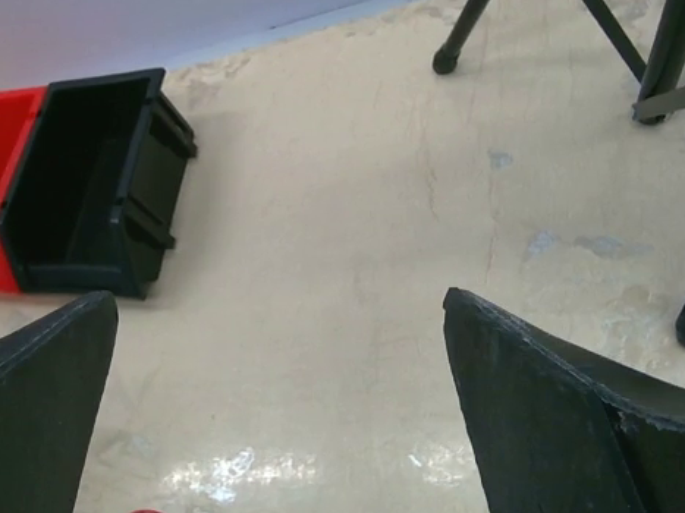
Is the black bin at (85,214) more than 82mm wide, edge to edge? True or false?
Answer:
true
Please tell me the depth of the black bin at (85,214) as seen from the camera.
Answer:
approximately 527mm
